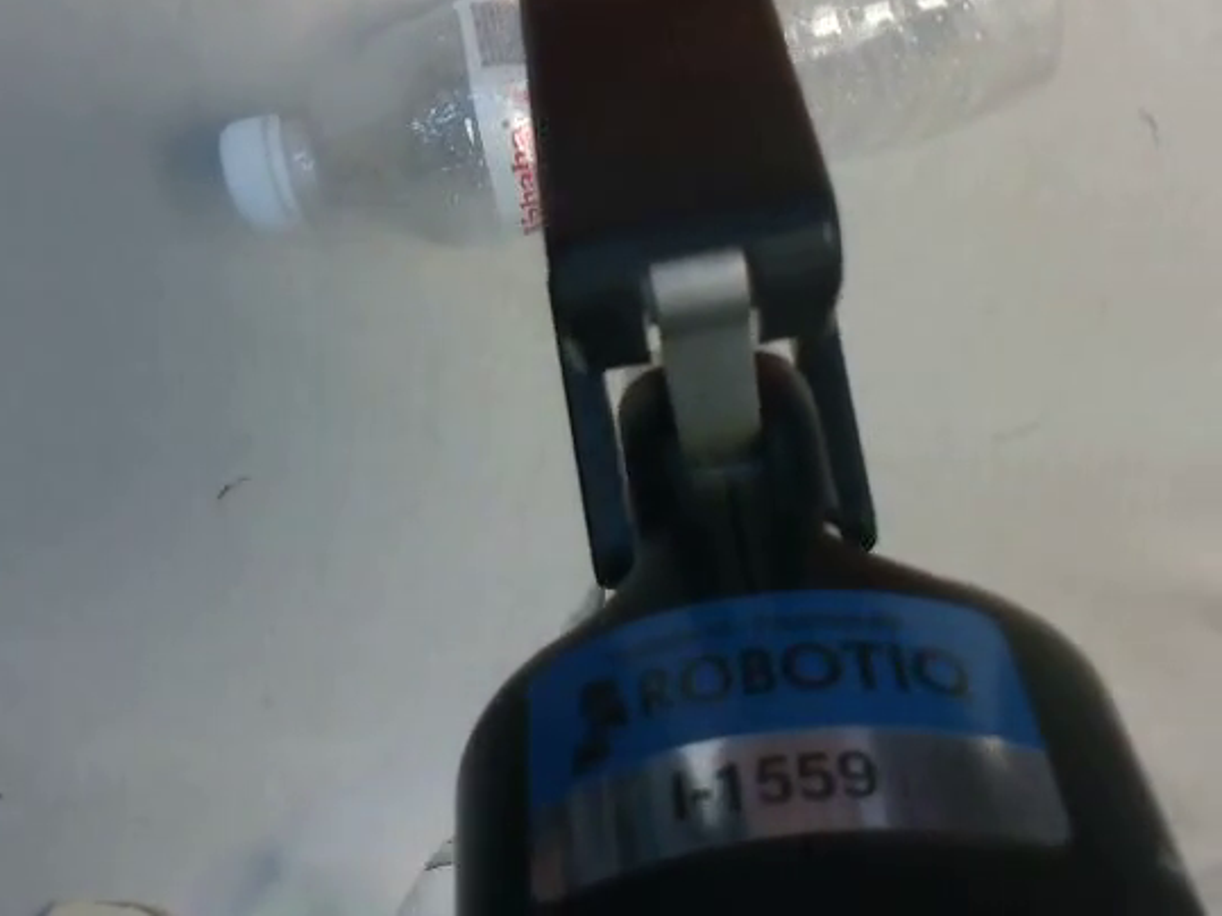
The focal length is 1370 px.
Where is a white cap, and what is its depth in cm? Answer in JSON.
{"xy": [257, 143], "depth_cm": 38.2}
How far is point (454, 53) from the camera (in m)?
0.370
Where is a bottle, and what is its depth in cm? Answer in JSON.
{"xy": [921, 30], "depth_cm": 35.5}
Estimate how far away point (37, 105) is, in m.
0.409
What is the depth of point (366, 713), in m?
0.606
